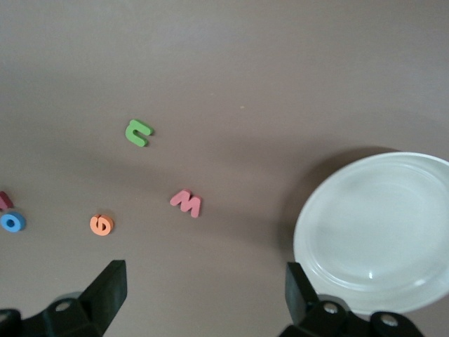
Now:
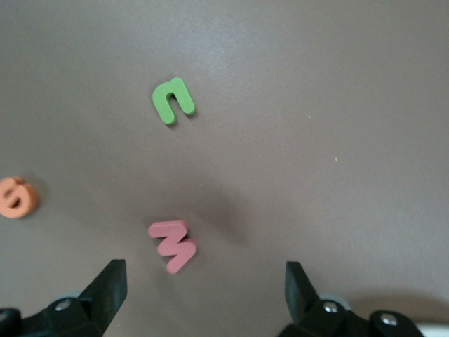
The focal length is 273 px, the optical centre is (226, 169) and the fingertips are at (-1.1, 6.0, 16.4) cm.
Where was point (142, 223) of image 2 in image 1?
[166, 202]
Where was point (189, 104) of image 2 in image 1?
[146, 130]
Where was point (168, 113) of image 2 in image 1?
[139, 140]
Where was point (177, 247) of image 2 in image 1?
[190, 203]
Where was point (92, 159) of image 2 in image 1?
[121, 185]
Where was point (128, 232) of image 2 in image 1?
[162, 210]
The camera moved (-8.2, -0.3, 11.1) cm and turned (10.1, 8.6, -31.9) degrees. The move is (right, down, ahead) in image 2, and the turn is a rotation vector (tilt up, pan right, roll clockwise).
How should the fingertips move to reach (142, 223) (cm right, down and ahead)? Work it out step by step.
Match in image 1: (166, 202)
Lens distortion: small
Without the rotation = (166, 202) rotated by (-10.1, -8.6, 31.9) degrees = (98, 201)
Disparity in x = 98 - 142 = -44 px
Pixels from centre = 98 - 226 = -128 px
Depth = (focal length * move right - pixels from centre * move ahead) / disparity = (273 * (-8.2) - (-128) * 11.1) / (-44) = (-2238.6 - (-1420.8)) / (-44) = -817.8 / (-44) = 18.6 cm
Right of the camera = (x - centre x) * depth / focal length = (142 - 226) * 18.6 / 273 = -5.7 cm
Down from the camera = (y - centre y) * depth / focal length = (223 - 169) * 18.6 / 273 = 3.7 cm
From the fingertips = (right, down, depth) - fingertips = (-5.7, 3.7, 18.6) - (-1.1, 6.0, 16.4) = (-4.6, -2.3, 2.2) cm
Between the fingers? no
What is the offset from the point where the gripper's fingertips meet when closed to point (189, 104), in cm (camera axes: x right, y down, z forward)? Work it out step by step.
Match in image 1: (146, 130)
Lens distortion: small
Without the rotation = (146, 130) rotated by (-10.1, -8.6, 31.9) degrees = (125, 127)
Disparity in x = 125 - 189 = -64 px
Pixels from centre = 125 - 226 = -101 px
Depth = (focal length * move right - pixels from centre * move ahead) / disparity = (273 * (-8.2) - (-101) * 11.1) / (-64) = (-2238.6 - (-1121.1)) / (-64) = -1117.5 / (-64) = 17.5 cm
Right of the camera = (x - centre x) * depth / focal length = (189 - 226) * 17.5 / 273 = -2.4 cm
Down from the camera = (y - centre y) * depth / focal length = (104 - 169) * 17.5 / 273 = -4.2 cm
From the fingertips = (right, down, depth) - fingertips = (-2.4, -4.2, 17.5) - (-1.1, 6.0, 16.4) = (-1.3, -10.2, 1.1) cm
Between the fingers? no
